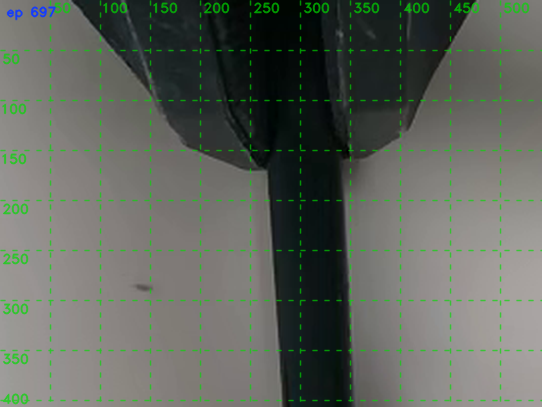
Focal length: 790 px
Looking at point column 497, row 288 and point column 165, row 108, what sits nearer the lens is point column 165, row 108.
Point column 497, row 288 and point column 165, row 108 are 53 millimeters apart.
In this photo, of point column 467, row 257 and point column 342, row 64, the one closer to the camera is point column 342, row 64.
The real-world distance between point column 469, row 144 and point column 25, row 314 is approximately 65 millimeters.
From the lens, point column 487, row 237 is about 104 millimeters away.
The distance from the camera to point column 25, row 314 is 112 millimeters.
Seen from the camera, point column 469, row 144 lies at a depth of 102 millimeters.
